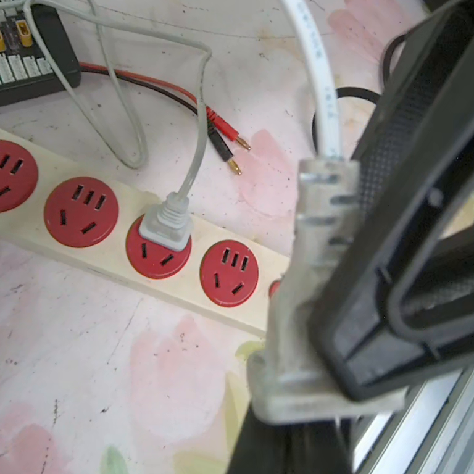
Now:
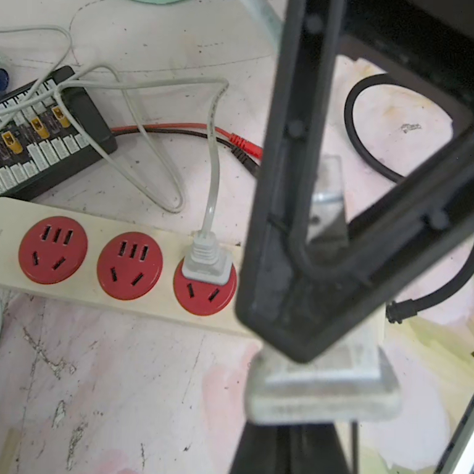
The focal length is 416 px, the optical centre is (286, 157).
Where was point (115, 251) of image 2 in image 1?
[68, 193]
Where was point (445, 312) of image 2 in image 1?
hidden
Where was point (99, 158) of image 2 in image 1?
[60, 90]
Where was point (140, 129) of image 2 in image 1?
[110, 72]
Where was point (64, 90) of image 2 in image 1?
[34, 5]
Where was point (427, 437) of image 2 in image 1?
hidden
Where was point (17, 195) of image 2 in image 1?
out of view
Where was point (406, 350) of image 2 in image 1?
hidden
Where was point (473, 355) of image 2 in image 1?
hidden
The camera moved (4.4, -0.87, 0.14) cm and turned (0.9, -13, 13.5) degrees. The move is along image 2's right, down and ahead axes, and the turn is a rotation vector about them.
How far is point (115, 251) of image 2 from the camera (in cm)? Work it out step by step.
Same point in image 1: (68, 193)
Lens distortion: small, but non-square pixels can throw off triangulation
Depth by eye ≈ 24.6 cm
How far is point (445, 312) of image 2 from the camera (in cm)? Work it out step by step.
Same point in image 1: hidden, so can't triangulate
Depth by eye ≈ 29.0 cm
